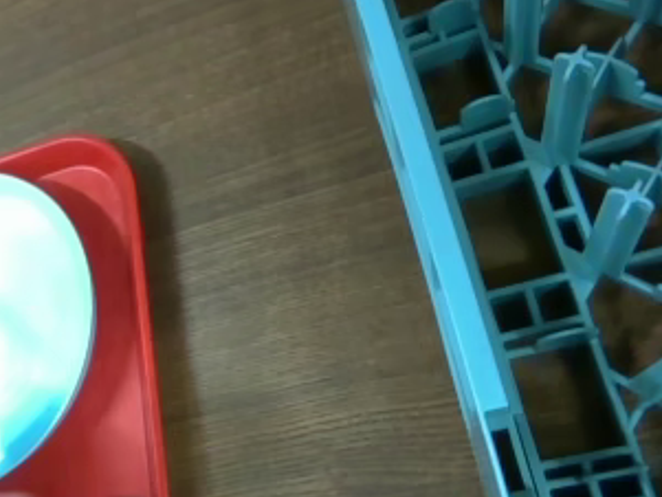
Estimate, in the real 3D scene, the distance from the surface at [212, 23] to the surface at [313, 172].
11.7 centimeters.
How much distance separates the camera from the surface at [537, 324]?
31.0 centimeters.
Estimate the camera's range to the surface at [212, 23].
41.3 centimeters.
The surface at [16, 297] closer than the surface at [414, 126]?
No.
